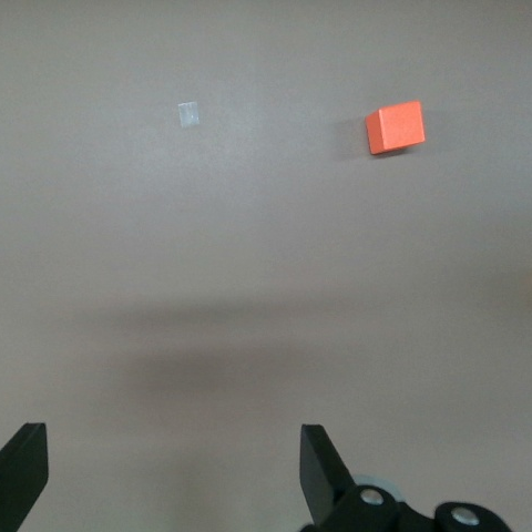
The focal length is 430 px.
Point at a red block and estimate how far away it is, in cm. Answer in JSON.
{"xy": [395, 126], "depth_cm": 51.0}
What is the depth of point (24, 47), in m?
0.550
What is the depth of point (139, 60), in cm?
54.8
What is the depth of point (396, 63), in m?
0.539
